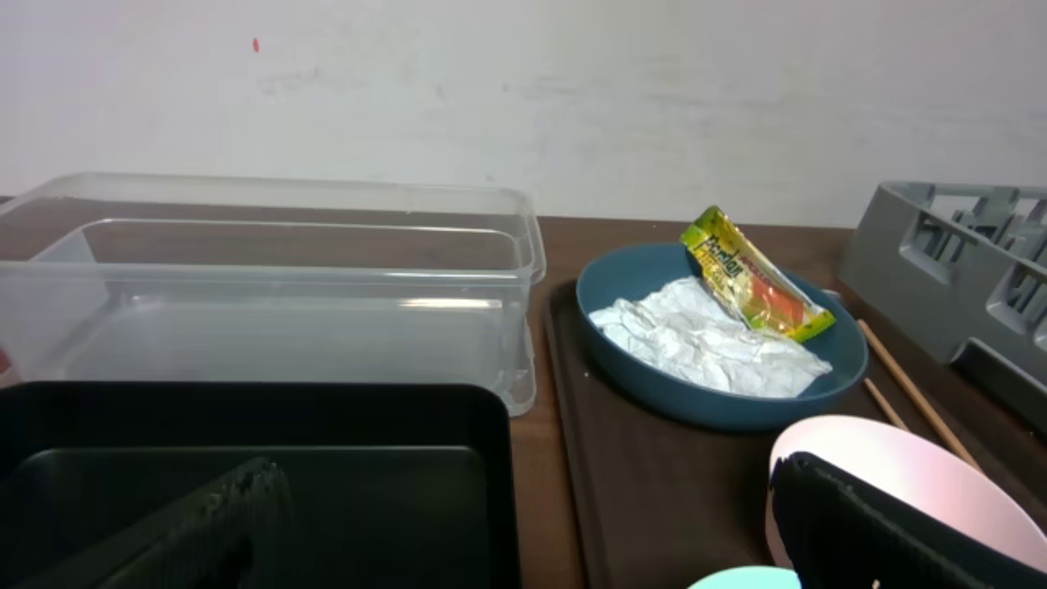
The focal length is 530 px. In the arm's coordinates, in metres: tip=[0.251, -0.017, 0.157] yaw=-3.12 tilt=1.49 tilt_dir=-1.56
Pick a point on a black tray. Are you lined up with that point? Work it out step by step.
Black tray: at (328, 416)
Where the gripper would land, going straight down: below the image
Error right in the image ~ -0.098 m
Error up in the image ~ 0.158 m
Image right, in the arm's axes = (cos(yaw), sin(yaw)) = (cos(-3.12), sin(-3.12)) = (-1.000, -0.022)
Image up, in the arm's axes = (-sin(yaw), cos(yaw)) = (0.022, -1.000)
Move = error right * image right + error up * image up = -0.098 * (-1.000, -0.022) + 0.158 * (0.022, -1.000) = (0.101, -0.156) m
New position = tip + move = (0.251, -0.017) + (0.101, -0.156) = (0.352, -0.173) m
Length of the move = sqrt(0.101**2 + (-0.156)**2) = 0.186 m
Lined up (within 0.02 m)? 0.186 >= 0.02, so no
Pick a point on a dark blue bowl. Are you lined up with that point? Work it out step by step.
Dark blue bowl: at (687, 401)
Where the gripper would land, going straight down: below the image
Error right in the image ~ 0.113 m
Error up in the image ~ 0.182 m
Image right, in the arm's axes = (cos(yaw), sin(yaw)) = (cos(-3.12), sin(-3.12)) = (-1.000, -0.022)
Image up, in the arm's axes = (-sin(yaw), cos(yaw)) = (0.022, -1.000)
Move = error right * image right + error up * image up = 0.113 * (-1.000, -0.022) + 0.182 * (0.022, -1.000) = (-0.109, -0.184) m
New position = tip + move = (0.251, -0.017) + (-0.109, -0.184) = (0.142, -0.201) m
Length of the move = sqrt((-0.109)**2 + (-0.184)**2) = 0.214 m
Lined up (within 0.02 m)? 0.214 >= 0.02, so no
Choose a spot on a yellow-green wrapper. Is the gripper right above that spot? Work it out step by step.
Yellow-green wrapper: at (745, 282)
Where the gripper would land, going straight down: below the image
Error right in the image ~ 0.193 m
Error up in the image ~ 0.317 m
Image right, in the arm's axes = (cos(yaw), sin(yaw)) = (cos(-3.12), sin(-3.12)) = (-1.000, -0.022)
Image up, in the arm's axes = (-sin(yaw), cos(yaw)) = (0.022, -1.000)
Move = error right * image right + error up * image up = 0.193 * (-1.000, -0.022) + 0.317 * (0.022, -1.000) = (-0.186, -0.321) m
New position = tip + move = (0.251, -0.017) + (-0.186, -0.321) = (0.065, -0.338) m
Length of the move = sqrt((-0.186)**2 + (-0.321)**2) = 0.371 m
Lined up (within 0.02 m)? 0.371 >= 0.02, so no
